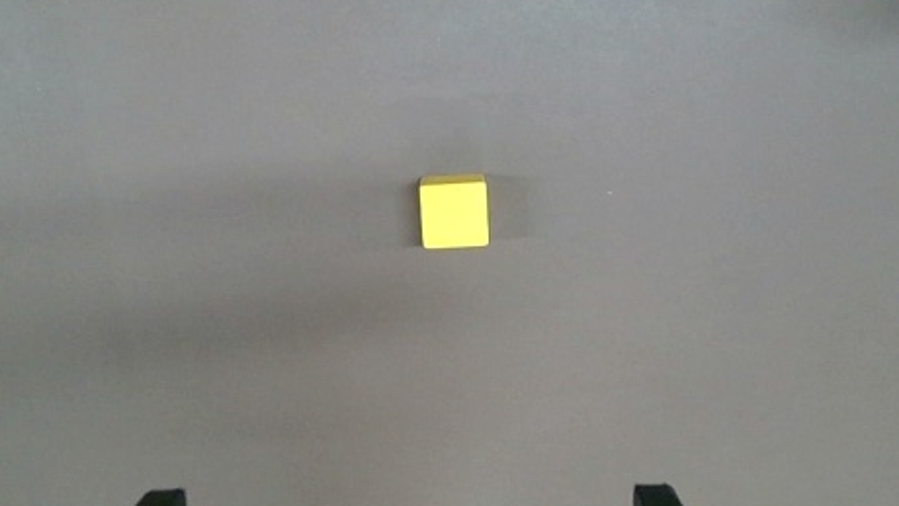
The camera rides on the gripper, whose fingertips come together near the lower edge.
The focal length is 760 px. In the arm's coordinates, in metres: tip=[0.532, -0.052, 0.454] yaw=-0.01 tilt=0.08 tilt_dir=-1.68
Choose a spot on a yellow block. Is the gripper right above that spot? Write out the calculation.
Yellow block: pixel (450, 202)
Where the gripper would land: (446, 202)
Error right in the image ≈ 0.003 m
Error up in the image ≈ 0.000 m
Image right, in the arm's axes = (cos(yaw), sin(yaw)) = (cos(-0.01), sin(-0.01)) = (1.000, -0.010)
Image up, in the arm's axes = (-sin(yaw), cos(yaw)) = (0.010, 1.000)
Move = error right × image right + error up × image up = 0.003 × (1.000, -0.010) + 0.000 × (0.010, 1.000) = (0.003, 0.000) m
Goal = tip + move = (0.532, -0.052) + (0.003, 0.000) = (0.535, -0.052) m
Length of the move = √(0.003² + 0.000²) = 0.003 m
Lined up (within 0.02 m)? 0.003 < 0.02, so yes
